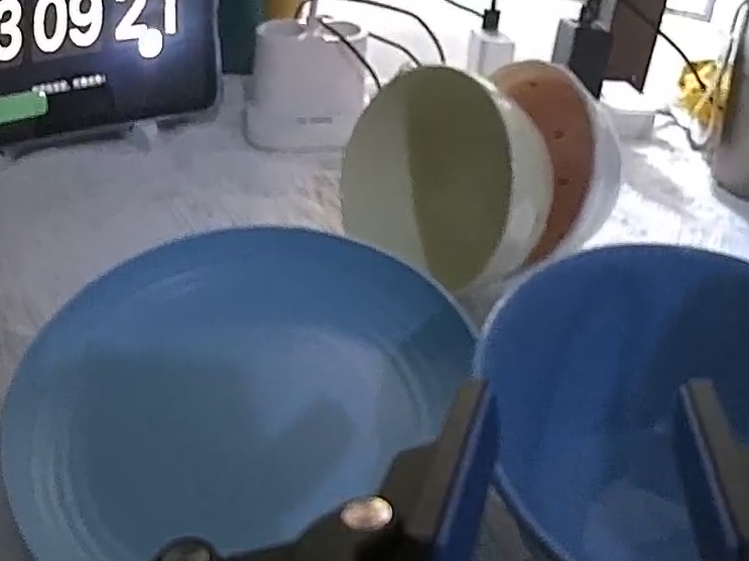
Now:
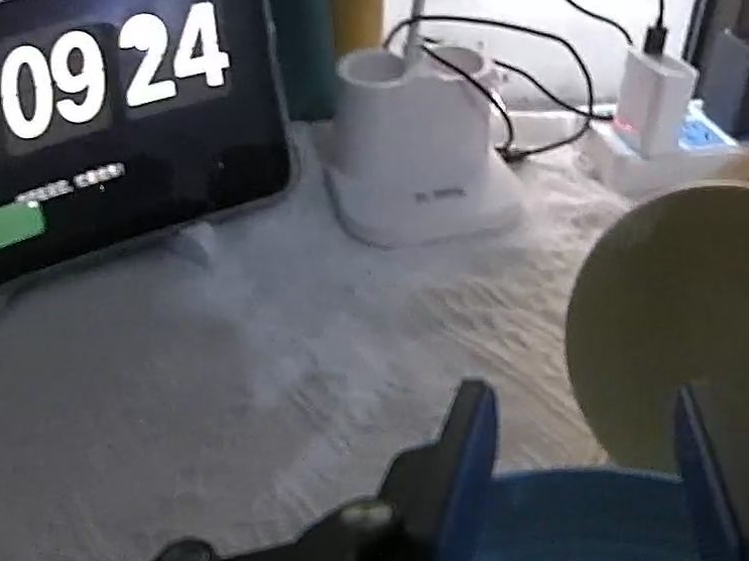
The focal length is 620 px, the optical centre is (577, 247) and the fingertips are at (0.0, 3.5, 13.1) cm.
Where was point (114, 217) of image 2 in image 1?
[94, 111]
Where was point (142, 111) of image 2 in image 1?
[124, 44]
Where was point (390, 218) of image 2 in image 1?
[278, 132]
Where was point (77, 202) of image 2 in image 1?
[71, 98]
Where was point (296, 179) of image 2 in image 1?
[220, 103]
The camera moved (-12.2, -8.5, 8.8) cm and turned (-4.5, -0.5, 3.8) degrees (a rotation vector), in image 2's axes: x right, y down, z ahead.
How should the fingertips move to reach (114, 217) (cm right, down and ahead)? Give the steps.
Same point in image 1: (94, 111)
Lens distortion: too large to triangulate
Depth ≈ 23.6 cm
Right of the camera ≈ -22.3 cm
Down from the camera ≈ -1.5 cm
From the fingertips = (right, down, depth) − fingertips = (-22.3, -1.5, 23.6) − (0.0, 3.5, 13.1) = (-22.3, -5.0, 10.5) cm
Between the fingers? no
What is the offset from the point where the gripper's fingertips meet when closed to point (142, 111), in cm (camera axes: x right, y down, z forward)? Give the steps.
Same point in image 1: (124, 44)
Lens distortion: too large to triangulate
Depth ≈ 23.9 cm
Right of the camera ≈ -21.0 cm
Down from the camera ≈ -6.6 cm
From the fingertips = (right, down, depth) − fingertips = (-21.0, -6.6, 23.9) − (0.0, 3.5, 13.1) = (-21.0, -10.1, 10.8) cm
Between the fingers? no
